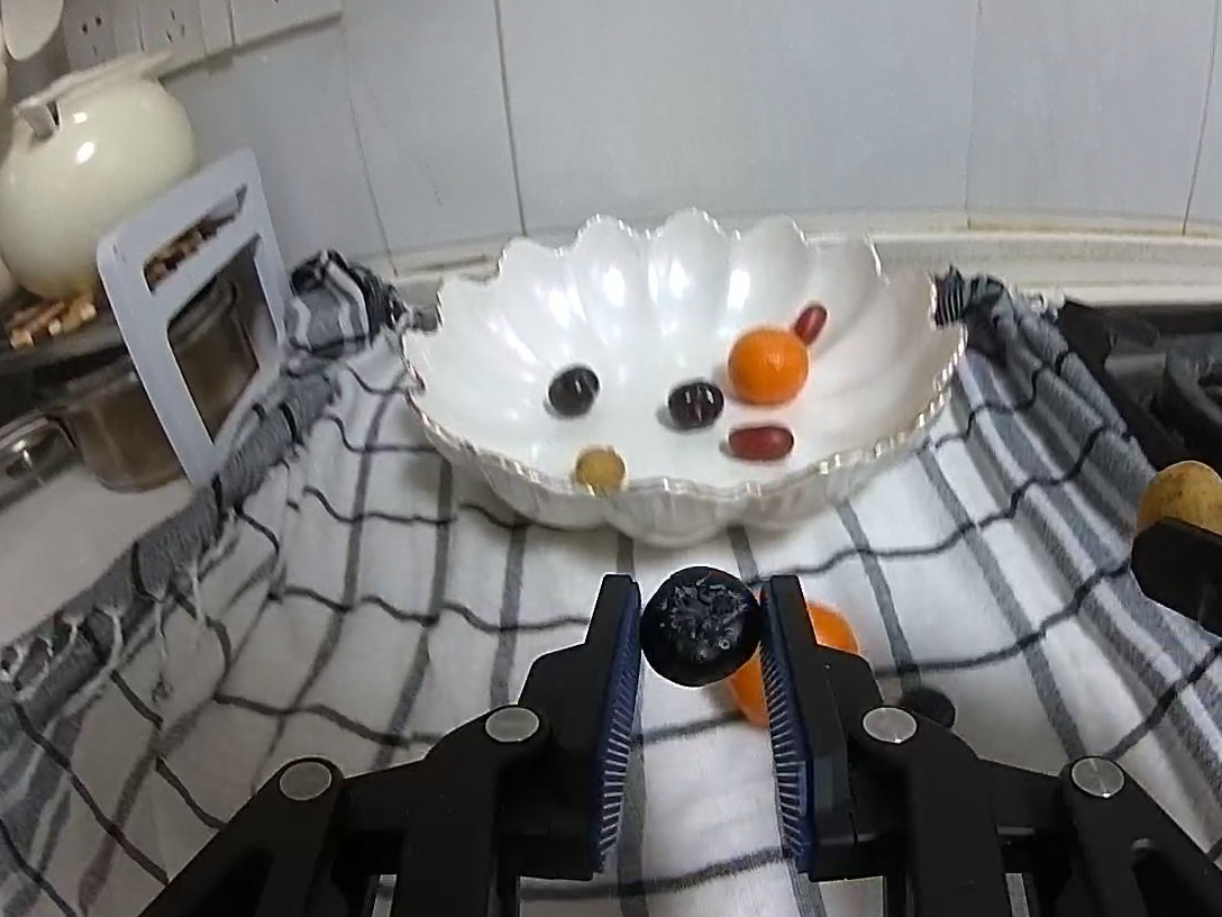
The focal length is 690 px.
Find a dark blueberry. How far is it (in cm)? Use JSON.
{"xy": [703, 620], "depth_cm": 11.7}
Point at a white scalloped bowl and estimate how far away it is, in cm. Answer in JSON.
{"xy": [653, 311], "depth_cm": 44.4}
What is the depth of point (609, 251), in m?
0.45
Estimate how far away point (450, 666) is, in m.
0.25
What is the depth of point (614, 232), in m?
0.45
